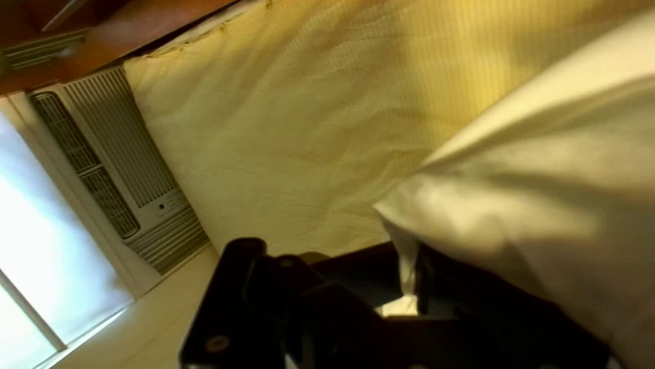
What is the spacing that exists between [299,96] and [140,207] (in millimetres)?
765

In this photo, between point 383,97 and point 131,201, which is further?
point 131,201

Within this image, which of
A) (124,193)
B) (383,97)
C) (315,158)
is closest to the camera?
(383,97)

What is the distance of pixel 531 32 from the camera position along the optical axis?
401 mm

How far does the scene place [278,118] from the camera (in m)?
0.696

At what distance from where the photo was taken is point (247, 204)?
93.7 cm

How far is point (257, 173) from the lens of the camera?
838mm

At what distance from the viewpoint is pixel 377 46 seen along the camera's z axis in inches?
20.06

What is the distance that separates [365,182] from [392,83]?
193 millimetres

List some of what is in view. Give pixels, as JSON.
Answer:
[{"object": "pillow", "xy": [538, 220]}]

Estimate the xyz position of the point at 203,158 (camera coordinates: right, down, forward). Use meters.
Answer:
(-0.319, -0.071, 0.949)

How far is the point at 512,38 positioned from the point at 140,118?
1.017 m

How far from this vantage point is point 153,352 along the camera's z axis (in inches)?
45.57

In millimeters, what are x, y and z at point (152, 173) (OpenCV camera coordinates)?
(-541, -41, 1146)

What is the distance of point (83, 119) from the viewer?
3.358 feet

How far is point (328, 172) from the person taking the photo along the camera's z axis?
2.284 ft

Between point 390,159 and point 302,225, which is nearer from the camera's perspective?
point 390,159

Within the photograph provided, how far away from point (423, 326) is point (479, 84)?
0.437 meters
